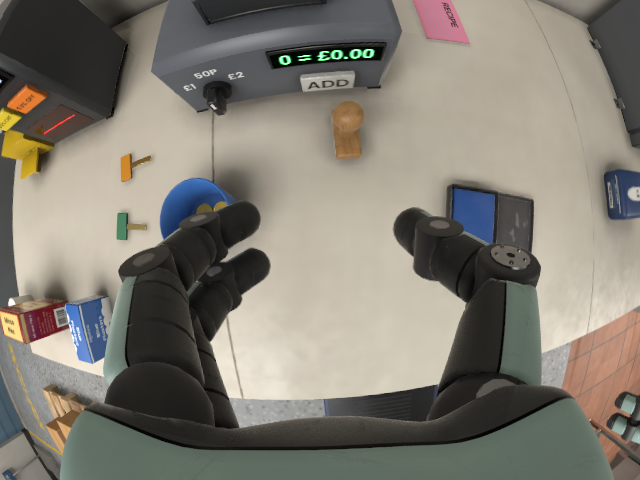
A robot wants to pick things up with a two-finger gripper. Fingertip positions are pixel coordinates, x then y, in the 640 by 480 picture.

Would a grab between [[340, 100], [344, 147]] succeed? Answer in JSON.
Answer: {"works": true}

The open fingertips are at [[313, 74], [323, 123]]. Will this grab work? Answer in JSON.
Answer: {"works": false, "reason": "slips"}

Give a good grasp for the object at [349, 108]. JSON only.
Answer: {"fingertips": [[323, 119], [371, 126]]}

